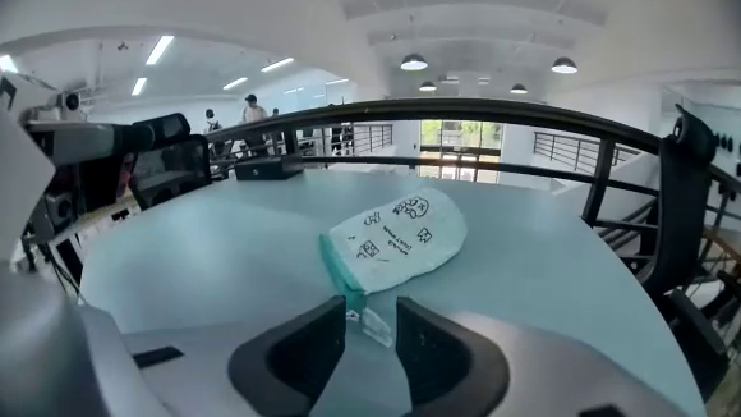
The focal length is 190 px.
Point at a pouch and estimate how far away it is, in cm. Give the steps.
Pixel: (394, 238)
Opposite edges: (378, 207), (413, 277)
Span in pixels = √((413 - 378)² + (277 - 207)²) = 78 px
Real span ≈ 10.6 cm
Distance from the camera = focal length · real span / span in pixels = 190 · 10.6 / 78 = 25.8 cm
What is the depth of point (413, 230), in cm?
24.5
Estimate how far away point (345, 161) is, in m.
0.89
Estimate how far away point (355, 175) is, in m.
0.69
